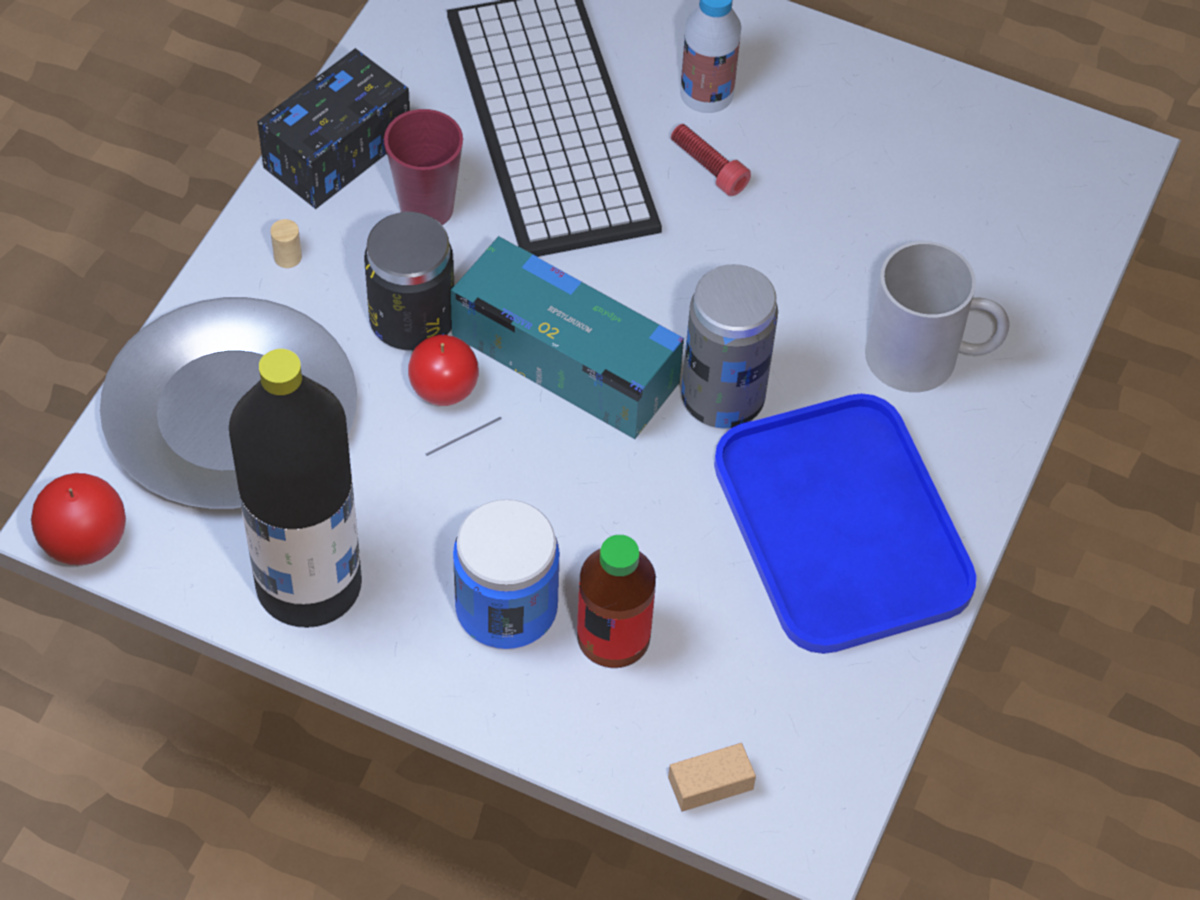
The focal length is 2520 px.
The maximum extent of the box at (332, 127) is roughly 0.14 m.
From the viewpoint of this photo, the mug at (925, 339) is 2.13 m away.
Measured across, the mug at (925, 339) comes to 0.12 m.
